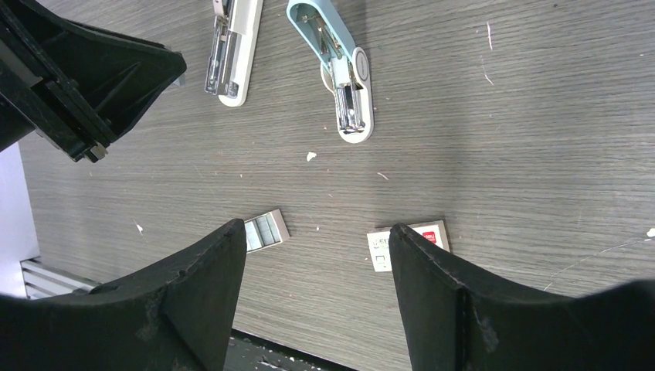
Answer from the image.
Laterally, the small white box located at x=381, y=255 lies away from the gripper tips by 46 millimeters right.
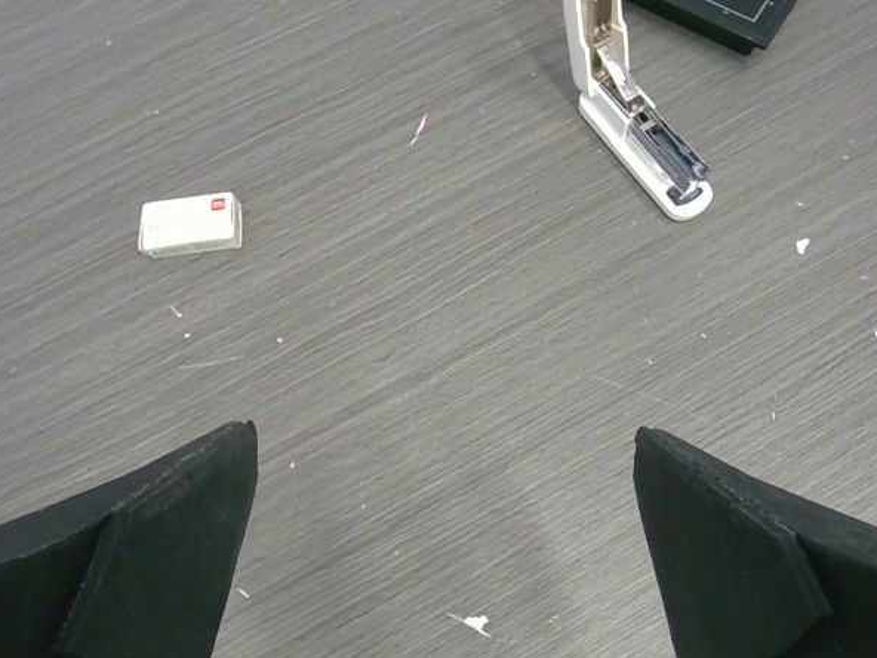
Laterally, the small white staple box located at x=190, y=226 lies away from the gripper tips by 153 millimeters left.
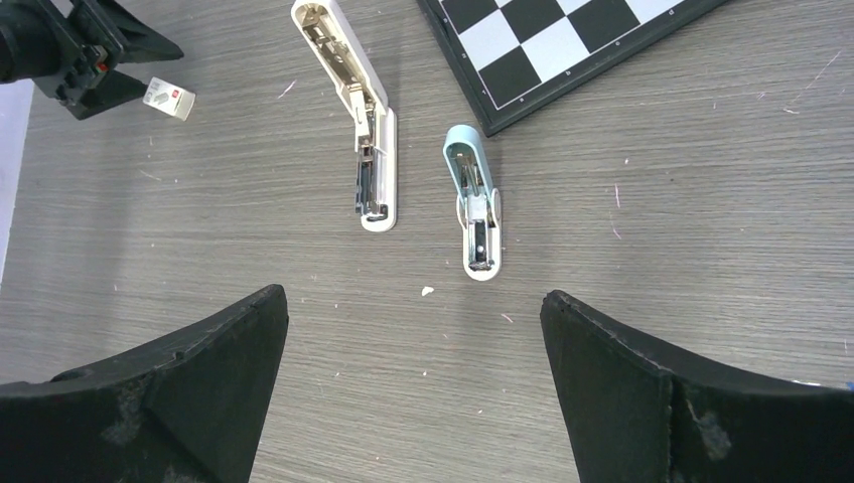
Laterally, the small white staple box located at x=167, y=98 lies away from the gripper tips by 264 millimeters left.
